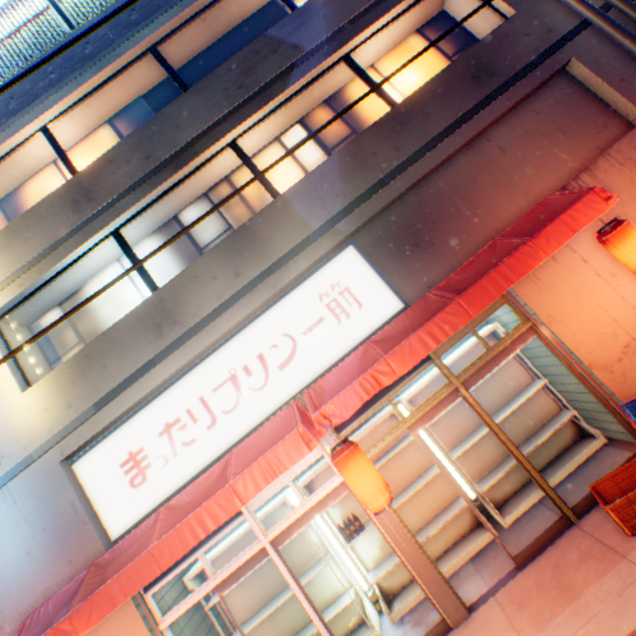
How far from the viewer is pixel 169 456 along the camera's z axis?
6910 millimetres

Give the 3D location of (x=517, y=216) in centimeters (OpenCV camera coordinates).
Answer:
(343, -177, 703)

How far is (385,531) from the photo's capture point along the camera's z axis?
251 inches

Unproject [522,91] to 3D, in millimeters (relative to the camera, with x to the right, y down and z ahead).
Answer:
(3629, -4040, 7044)

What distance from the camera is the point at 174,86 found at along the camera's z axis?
29.2ft

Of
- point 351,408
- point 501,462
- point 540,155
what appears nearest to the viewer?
point 351,408

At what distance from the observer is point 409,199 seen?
23.7 ft

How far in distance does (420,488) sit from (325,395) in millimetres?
3387

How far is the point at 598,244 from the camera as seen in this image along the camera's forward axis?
6573 mm

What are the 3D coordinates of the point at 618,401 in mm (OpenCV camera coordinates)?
(4405, 1194, 6280)

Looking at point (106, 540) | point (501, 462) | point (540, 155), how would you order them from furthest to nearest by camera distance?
point (501, 462) > point (540, 155) > point (106, 540)

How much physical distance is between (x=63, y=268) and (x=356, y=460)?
6309mm

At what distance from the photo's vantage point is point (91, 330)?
8202 mm

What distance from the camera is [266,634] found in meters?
7.96

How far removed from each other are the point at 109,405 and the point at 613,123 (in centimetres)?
1000

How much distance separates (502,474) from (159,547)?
18.5 feet

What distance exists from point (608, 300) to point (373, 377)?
13.0ft

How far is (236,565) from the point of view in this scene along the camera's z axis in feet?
21.4

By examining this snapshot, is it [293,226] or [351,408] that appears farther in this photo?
[293,226]

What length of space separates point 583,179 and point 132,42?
9.02 meters

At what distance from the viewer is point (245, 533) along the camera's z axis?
27.0 feet

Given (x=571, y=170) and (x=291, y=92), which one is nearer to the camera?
(x=571, y=170)

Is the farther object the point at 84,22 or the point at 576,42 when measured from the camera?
the point at 84,22
